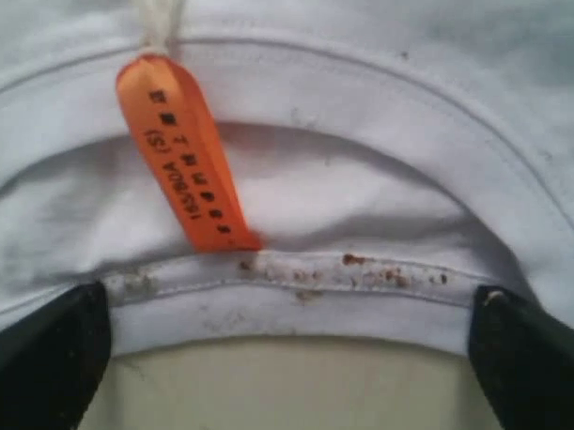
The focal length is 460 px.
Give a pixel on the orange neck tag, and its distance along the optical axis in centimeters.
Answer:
(187, 170), 9.2 centimeters

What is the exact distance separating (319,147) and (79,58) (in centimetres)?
5.5

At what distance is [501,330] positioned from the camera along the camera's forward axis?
10.6 centimetres

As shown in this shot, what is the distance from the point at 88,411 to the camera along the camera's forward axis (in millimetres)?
131

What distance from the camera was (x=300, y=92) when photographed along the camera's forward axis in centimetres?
10.0

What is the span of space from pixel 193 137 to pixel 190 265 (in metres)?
0.039

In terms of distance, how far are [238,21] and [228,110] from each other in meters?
0.019

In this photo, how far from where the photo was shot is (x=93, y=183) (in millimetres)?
107

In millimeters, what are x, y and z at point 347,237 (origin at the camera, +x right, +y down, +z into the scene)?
(15, 5, 113)

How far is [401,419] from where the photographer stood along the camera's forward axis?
136mm

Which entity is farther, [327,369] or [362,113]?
[327,369]

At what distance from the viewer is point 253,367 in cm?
12.8

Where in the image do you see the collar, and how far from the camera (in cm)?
(364, 311), 12.1 cm

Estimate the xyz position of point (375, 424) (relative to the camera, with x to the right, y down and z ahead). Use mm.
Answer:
(25, 60, 136)

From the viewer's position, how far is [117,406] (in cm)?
13.1

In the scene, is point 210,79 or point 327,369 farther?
point 327,369

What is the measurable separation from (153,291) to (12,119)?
5.0 centimetres

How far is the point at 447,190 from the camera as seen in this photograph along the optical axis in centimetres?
10.8
